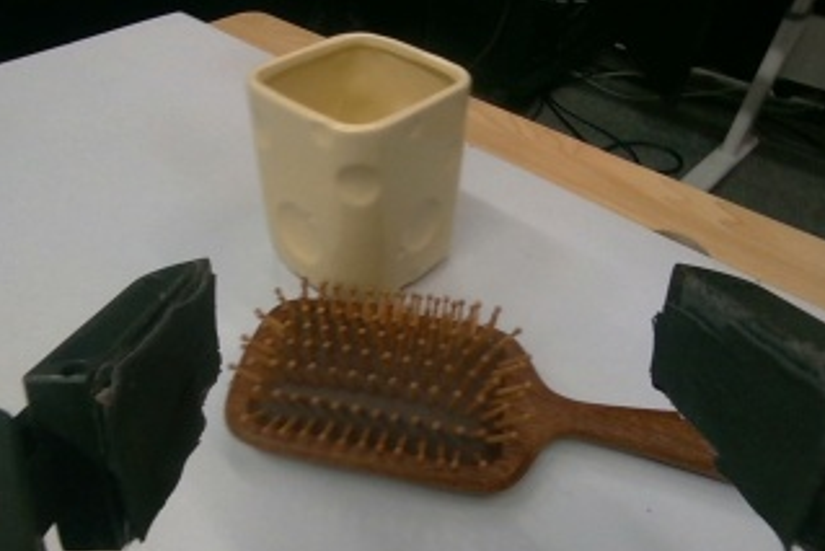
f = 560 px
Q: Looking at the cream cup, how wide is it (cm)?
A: 9.6 cm
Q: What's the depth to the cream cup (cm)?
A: 22.5 cm
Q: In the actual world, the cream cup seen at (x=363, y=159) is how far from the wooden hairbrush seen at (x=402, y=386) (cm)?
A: 9.2 cm
